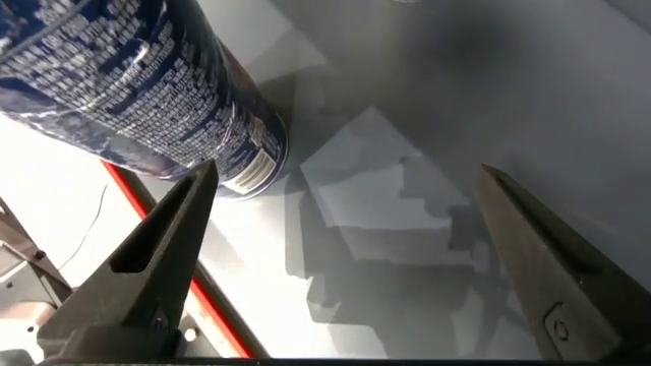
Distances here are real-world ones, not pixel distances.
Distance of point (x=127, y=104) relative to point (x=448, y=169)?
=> About 17 cm
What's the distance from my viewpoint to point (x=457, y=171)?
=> About 19 cm
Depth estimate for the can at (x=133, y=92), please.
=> About 8 cm
